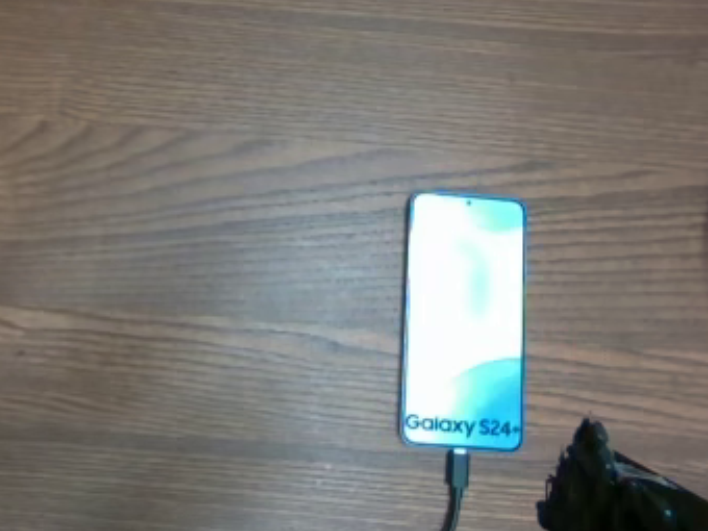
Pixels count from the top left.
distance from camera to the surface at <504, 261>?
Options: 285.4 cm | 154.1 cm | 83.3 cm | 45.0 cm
45.0 cm
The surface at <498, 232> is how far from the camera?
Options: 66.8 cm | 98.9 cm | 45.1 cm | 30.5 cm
45.1 cm
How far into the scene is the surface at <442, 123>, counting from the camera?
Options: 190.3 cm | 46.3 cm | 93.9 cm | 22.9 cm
46.3 cm
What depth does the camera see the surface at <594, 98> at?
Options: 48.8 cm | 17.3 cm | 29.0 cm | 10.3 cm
48.8 cm
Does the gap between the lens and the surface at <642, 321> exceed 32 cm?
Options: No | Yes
Yes
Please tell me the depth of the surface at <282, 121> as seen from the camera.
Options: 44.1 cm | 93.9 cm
44.1 cm
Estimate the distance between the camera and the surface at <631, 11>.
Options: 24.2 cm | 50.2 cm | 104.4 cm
50.2 cm
